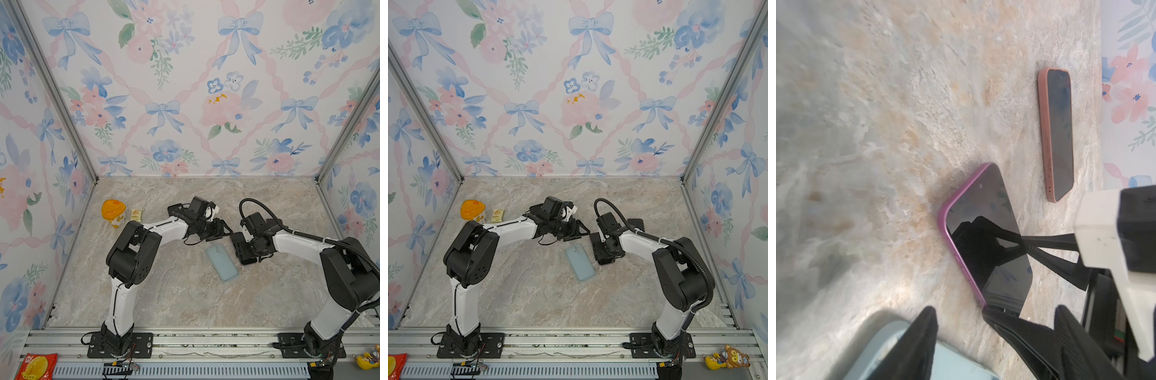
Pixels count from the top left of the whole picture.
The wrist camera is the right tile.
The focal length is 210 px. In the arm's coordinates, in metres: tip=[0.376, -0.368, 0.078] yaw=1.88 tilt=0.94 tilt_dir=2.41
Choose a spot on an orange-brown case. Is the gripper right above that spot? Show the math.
Orange-brown case: pixel (1057, 131)
Spot straight below the gripper: (915, 277)
Offset right in the picture ≈ 0.181 m
Offset up in the picture ≈ 0.115 m
Picture right, in the arm's axes = (cos(yaw), sin(yaw)) = (cos(1.88), sin(1.88)) = (-0.304, 0.953)
Picture up, in the arm's axes = (-sin(yaw), cos(yaw)) = (-0.953, -0.304)
Move = offset right × picture right + offset up × picture up = 0.181 × (-0.304, 0.953) + 0.115 × (-0.953, -0.304) = (-0.165, 0.138) m
Goal = tip + move = (0.376, -0.368) + (-0.165, 0.138) = (0.211, -0.230) m
Distance to move = √((-0.165)² + 0.138²) = 0.215 m
Lined up (within 0.02 m)? 0.215 ≥ 0.02, so no
